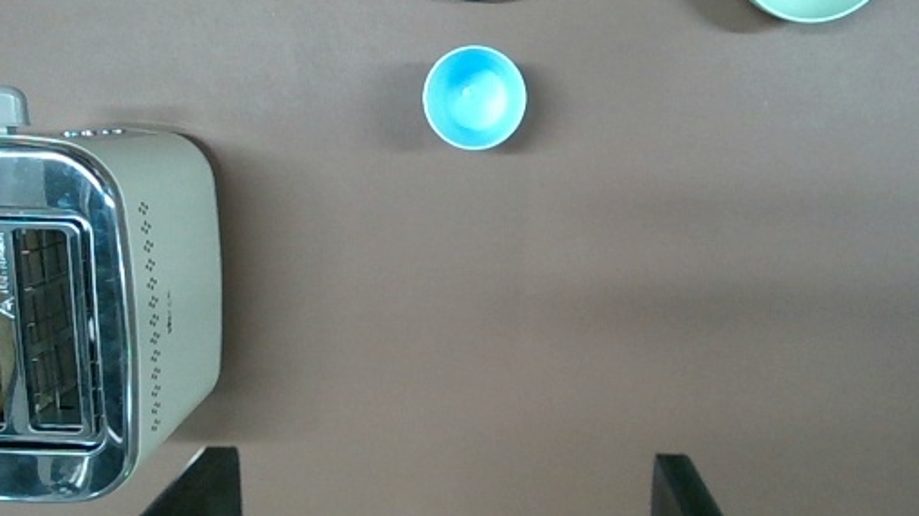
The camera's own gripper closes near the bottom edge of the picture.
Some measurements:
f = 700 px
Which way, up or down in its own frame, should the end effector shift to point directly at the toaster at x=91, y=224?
up
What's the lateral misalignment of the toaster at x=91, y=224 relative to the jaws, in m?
0.24 m left
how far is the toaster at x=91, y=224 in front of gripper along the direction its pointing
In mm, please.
approximately 281 mm
